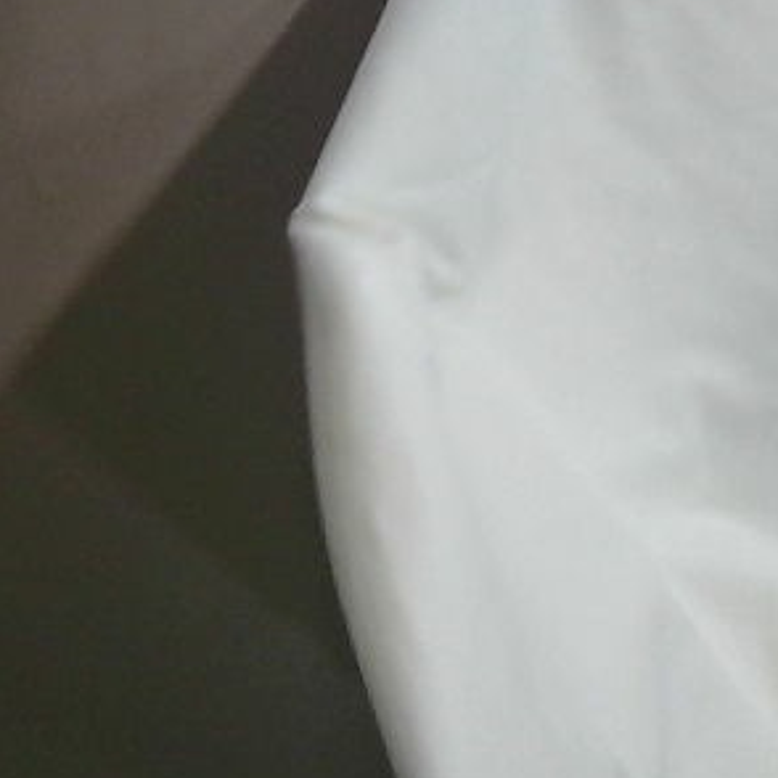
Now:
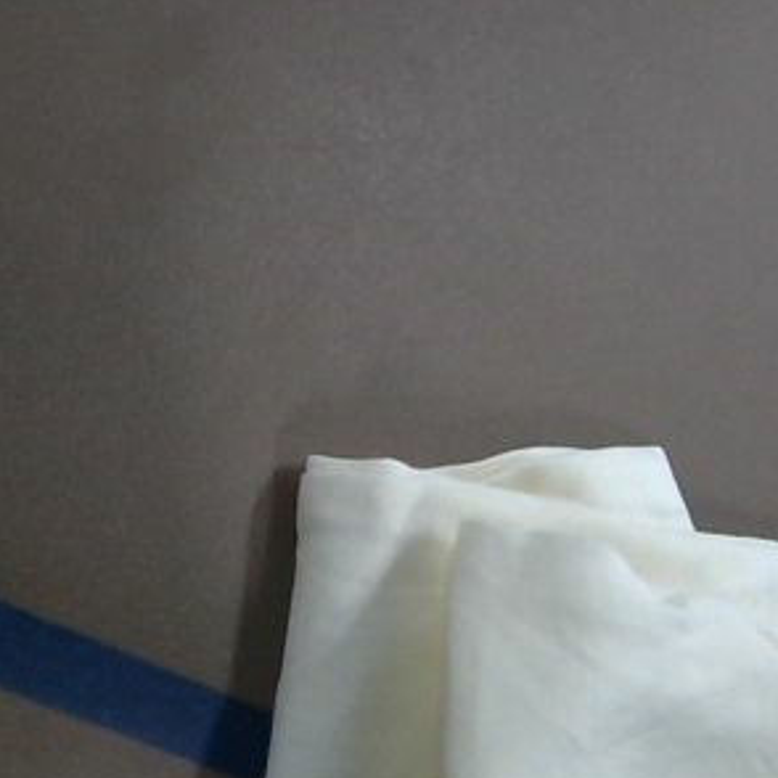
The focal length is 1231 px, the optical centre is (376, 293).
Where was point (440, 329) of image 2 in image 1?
out of view
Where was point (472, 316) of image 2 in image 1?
out of view
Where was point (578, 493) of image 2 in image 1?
out of view
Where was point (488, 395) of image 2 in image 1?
out of view
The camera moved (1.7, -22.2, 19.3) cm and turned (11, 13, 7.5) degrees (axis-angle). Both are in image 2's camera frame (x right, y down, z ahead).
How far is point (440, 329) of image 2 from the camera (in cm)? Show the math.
Match in image 1: out of view, so can't triangulate
Depth by eye ≈ 20.7 cm
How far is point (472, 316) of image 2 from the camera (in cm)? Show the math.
Match in image 1: out of view, so can't triangulate
Depth by eye ≈ 21.1 cm
